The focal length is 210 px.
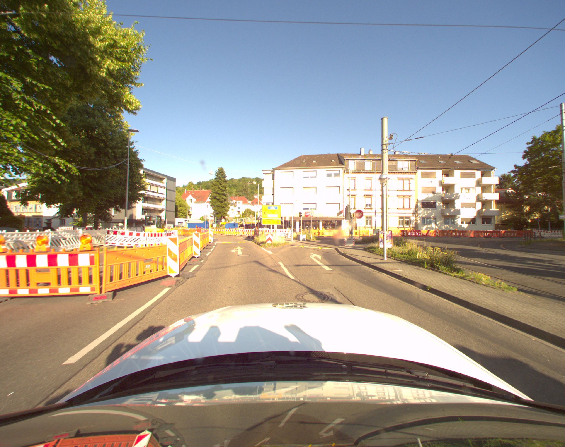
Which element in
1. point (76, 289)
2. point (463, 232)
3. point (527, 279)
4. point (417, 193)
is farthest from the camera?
point (417, 193)

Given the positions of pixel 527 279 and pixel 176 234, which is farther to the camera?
pixel 176 234

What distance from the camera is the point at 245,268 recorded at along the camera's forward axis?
814 centimetres

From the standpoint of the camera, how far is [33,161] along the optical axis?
6.64 metres

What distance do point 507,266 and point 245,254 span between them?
12053mm

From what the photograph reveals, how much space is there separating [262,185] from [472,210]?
38211 mm

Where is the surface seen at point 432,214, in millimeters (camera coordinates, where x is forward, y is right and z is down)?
(37733, 26123, -1426)

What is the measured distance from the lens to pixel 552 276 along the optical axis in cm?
719

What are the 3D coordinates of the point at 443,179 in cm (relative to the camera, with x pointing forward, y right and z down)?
(3900, 2902, -771)

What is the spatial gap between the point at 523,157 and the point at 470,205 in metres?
11.3

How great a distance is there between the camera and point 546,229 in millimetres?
37705

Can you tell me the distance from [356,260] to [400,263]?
197cm

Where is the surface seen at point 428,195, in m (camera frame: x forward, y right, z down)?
(37.81, 25.40, -4.79)

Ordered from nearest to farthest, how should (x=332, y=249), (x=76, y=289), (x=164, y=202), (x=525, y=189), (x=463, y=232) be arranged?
(x=76, y=289), (x=332, y=249), (x=525, y=189), (x=463, y=232), (x=164, y=202)

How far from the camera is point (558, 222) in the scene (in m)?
37.6

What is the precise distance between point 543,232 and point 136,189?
6080 centimetres

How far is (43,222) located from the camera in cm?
5062

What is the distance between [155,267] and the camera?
589 cm

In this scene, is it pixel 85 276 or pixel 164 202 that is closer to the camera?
pixel 85 276

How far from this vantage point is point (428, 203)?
1495 inches

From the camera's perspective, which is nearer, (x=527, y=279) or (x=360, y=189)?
(x=527, y=279)

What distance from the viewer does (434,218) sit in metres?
37.8

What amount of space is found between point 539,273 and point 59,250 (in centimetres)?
1934
